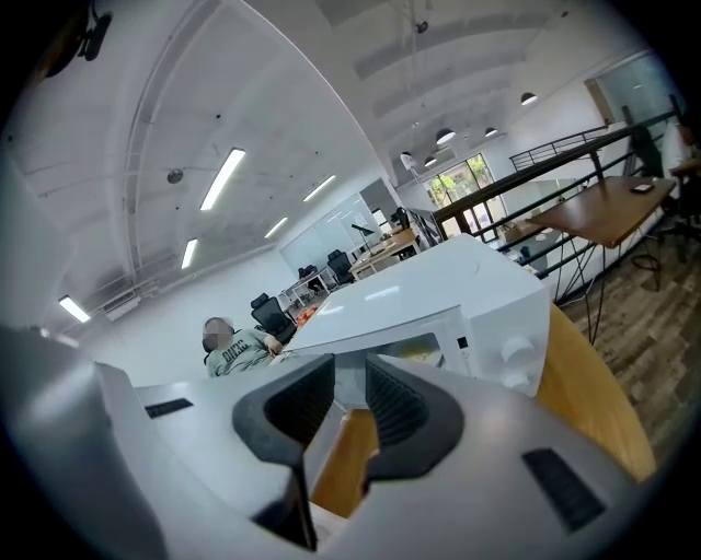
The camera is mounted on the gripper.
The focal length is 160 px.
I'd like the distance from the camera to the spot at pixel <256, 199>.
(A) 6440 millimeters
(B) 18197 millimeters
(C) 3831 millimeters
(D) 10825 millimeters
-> C
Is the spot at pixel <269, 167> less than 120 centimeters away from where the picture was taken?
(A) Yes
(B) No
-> B
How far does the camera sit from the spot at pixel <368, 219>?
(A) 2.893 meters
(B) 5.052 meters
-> B
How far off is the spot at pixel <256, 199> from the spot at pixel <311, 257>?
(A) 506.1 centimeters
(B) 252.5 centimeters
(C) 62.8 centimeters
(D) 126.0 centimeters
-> B
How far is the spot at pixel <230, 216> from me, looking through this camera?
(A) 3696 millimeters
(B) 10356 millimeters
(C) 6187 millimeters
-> A
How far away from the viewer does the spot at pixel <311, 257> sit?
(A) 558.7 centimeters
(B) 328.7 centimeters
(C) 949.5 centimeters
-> A
